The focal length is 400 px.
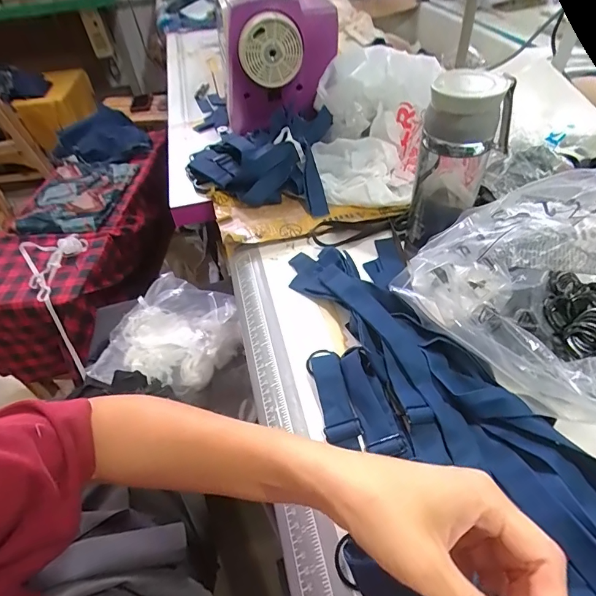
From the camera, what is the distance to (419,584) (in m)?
0.184

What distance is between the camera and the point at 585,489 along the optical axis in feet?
0.952

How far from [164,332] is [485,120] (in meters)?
0.619

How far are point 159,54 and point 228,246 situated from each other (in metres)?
2.146

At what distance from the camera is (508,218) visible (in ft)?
1.066

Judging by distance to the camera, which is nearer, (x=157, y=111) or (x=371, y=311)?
(x=371, y=311)

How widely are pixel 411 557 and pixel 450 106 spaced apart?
342 millimetres

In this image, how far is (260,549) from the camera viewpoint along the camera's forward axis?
124.5 cm

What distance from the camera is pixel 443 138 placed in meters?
0.376

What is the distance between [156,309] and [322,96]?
0.483 m

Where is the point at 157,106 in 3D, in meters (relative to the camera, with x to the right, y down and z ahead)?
(-0.579, -0.792, 1.657)

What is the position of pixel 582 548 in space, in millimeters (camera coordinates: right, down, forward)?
(188, 166, 265)

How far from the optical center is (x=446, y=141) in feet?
1.241

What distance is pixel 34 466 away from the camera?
0.240 metres

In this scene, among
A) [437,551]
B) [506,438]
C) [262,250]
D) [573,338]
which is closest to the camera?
[437,551]

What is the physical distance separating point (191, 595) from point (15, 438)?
326 millimetres

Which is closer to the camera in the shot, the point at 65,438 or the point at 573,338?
the point at 65,438

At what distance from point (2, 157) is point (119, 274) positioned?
1.428 meters

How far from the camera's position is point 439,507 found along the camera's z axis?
0.651 feet

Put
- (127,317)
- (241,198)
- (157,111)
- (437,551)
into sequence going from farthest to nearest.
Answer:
(157,111), (127,317), (241,198), (437,551)

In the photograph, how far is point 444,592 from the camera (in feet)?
0.591

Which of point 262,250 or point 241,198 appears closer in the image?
point 262,250

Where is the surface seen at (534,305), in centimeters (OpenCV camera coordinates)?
(23.3, 0.8, 39.5)
